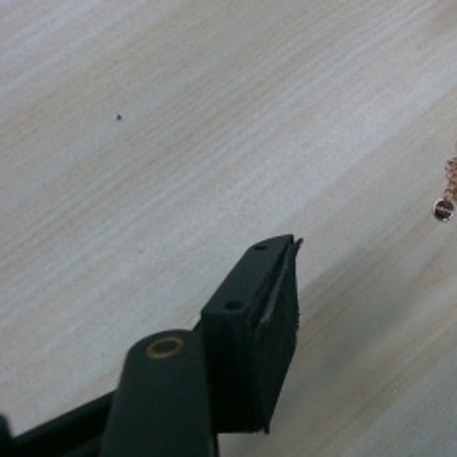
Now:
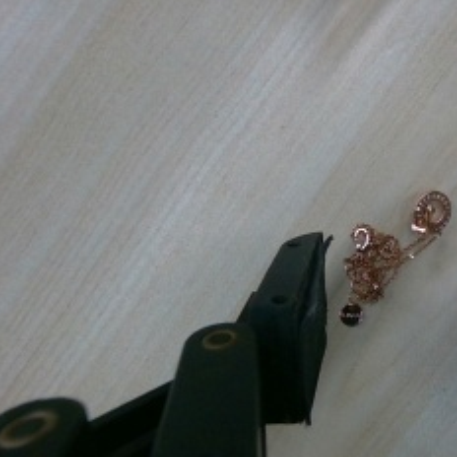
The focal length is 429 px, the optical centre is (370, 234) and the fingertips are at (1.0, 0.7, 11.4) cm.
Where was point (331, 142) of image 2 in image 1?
[455, 67]
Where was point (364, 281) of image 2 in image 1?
out of view
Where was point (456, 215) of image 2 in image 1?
out of view
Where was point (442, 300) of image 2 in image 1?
out of view
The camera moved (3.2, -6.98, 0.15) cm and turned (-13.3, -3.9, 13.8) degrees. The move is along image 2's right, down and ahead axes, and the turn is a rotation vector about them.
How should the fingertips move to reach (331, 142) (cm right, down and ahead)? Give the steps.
Match in image 1: (455, 67)
Lens distortion: small
Without the rotation = (455, 67) rotated by (13.3, 3.9, -13.8) degrees = (437, -87)
Disparity in y = -87 - 142 = -229 px
Pixels from centre = -87 - 234 = -321 px
Depth = (focal length × move down - pixels from centre × move ahead) / disparity = (429 × (-6.98) - (-321) × 0.15) / (-229) = (-2994.42 - (-48.15)) / (-229) = -2946.27 / (-229) = 12.9 cm
Right of the camera = (x - centre x) × depth / focal length = (331 - 370) × 12.9 / 429 = -1.2 cm
Down from the camera = (y - centre y) × depth / focal length = (142 - 234) × 12.9 / 429 = -2.8 cm
Offset = (right, down, depth) - fingertips = (-1.2, -2.8, 12.9) - (1.0, 0.7, 11.4) = (-2.2, -3.5, 1.5) cm
Would closing now pinch that exact spot? no
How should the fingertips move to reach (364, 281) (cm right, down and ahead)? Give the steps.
Match in image 1: out of view, so can't triangulate
Depth ≈ 12.8 cm
Right of the camera = (x - centre x) × depth / focal length = (364 - 370) × 12.8 / 429 = -0.2 cm
Down from the camera = (y - centre y) × depth / focal length = (281 - 234) × 12.8 / 429 = 1.4 cm
Offset = (right, down, depth) - fingertips = (-0.2, 1.4, 12.8) - (1.0, 0.7, 11.4) = (-1.2, 0.7, 1.4) cm
Would closing now pinch that exact spot? maybe
